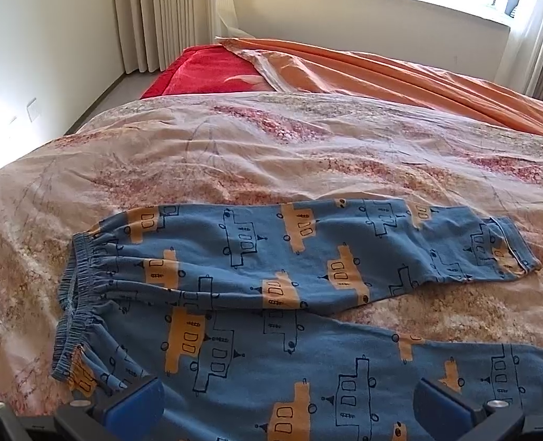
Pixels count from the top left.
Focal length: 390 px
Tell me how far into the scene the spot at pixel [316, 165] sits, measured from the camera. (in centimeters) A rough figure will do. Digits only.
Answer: 64
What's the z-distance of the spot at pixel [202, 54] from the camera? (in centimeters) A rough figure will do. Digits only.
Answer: 135
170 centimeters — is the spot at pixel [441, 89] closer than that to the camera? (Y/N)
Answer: Y
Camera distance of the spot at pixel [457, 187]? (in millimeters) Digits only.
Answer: 641
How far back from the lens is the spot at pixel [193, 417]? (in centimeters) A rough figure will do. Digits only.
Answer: 35
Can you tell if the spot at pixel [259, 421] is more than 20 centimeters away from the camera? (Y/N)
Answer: Y
